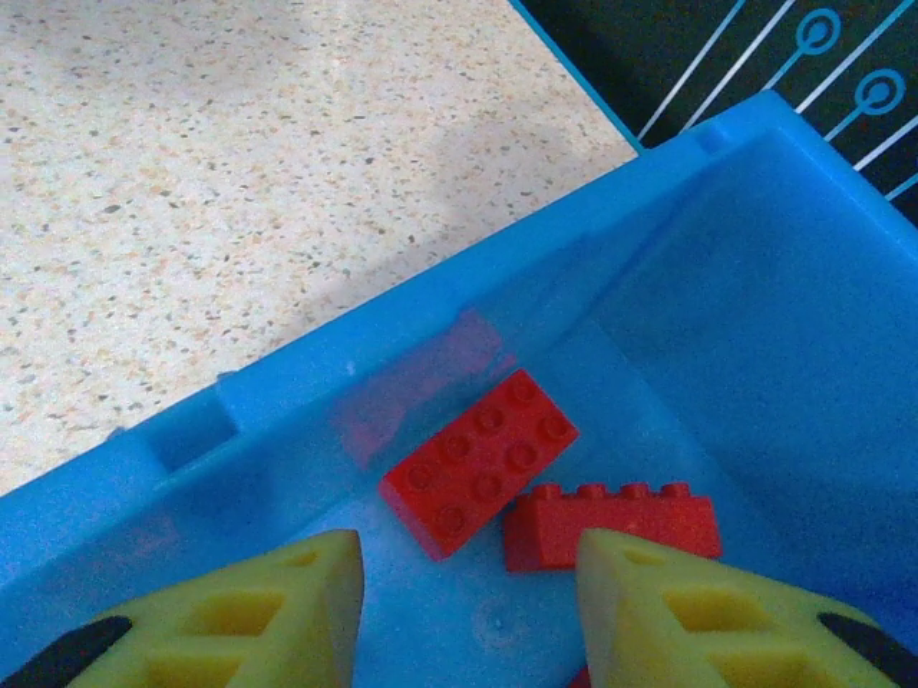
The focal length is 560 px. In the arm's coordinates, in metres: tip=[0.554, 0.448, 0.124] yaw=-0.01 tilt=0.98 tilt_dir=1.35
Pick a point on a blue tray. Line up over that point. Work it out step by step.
Blue tray: at (712, 304)
Spot straight below the gripper: (379, 599)
Offset right in the image ≈ 0.099 m
Offset up in the image ≈ 0.091 m
Image right, in the arm's axes = (cos(yaw), sin(yaw)) = (cos(-0.01), sin(-0.01)) = (1.000, -0.010)
Image up, in the arm's axes = (-sin(yaw), cos(yaw)) = (0.010, 1.000)
Move = offset right · image right + offset up · image up = 0.099 · (1.000, -0.010) + 0.091 · (0.010, 1.000) = (0.100, 0.090) m
Target = tip + move = (0.554, 0.448) + (0.100, 0.090) = (0.654, 0.538) m
Length of the move = √(0.100² + 0.090²) = 0.135 m
Lined up before the move (within 0.02 m)? 0.135 ≥ 0.02, so no
